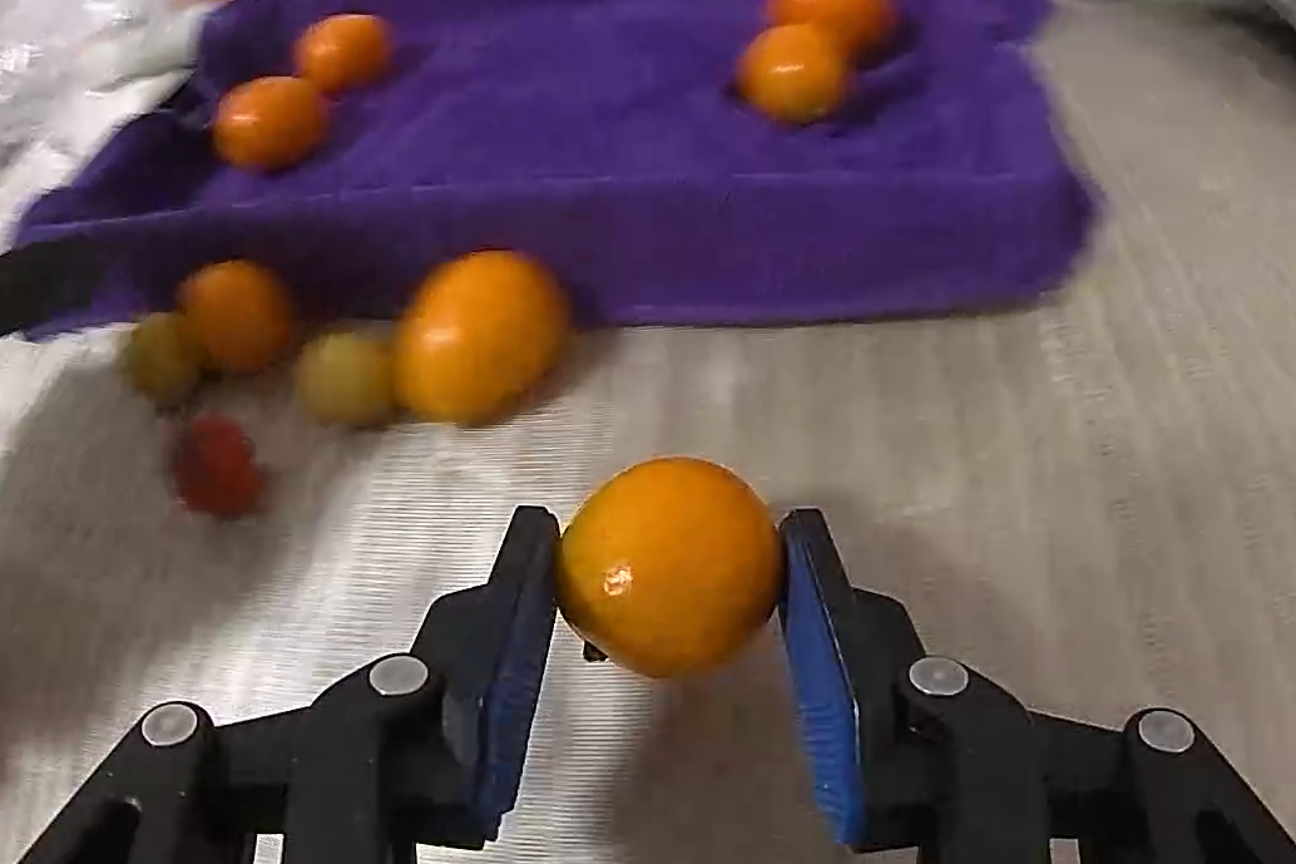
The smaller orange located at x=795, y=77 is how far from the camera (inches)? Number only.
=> 8.6
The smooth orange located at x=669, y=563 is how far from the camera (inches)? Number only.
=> 3.9
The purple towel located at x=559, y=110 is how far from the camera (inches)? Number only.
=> 10.3
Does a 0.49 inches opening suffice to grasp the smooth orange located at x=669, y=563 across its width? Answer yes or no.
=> no
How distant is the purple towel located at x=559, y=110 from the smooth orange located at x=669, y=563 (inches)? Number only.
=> 7.8
